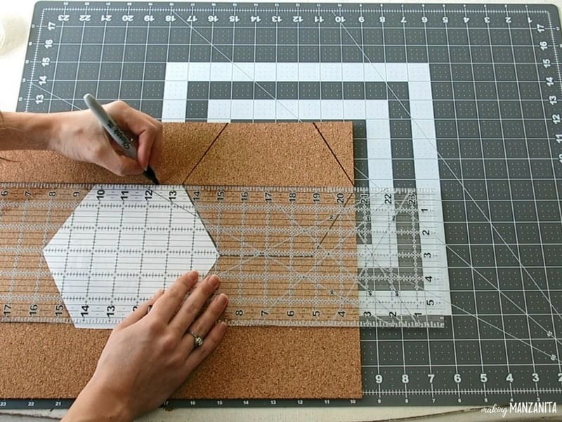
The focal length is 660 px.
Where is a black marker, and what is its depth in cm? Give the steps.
Location: (116, 133)
Edge pixels: (85, 95), (157, 183)
Span in pixels = sqrt((157 - 85)^2 + (183 - 95)^2) = 114 px
Real span ≈ 11.7 cm
Distance = focal length * real span / span in pixels = 660 * 11.7 / 114 = 67.7 cm
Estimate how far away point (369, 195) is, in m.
0.73
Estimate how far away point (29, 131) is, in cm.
71.7
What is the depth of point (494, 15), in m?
0.82
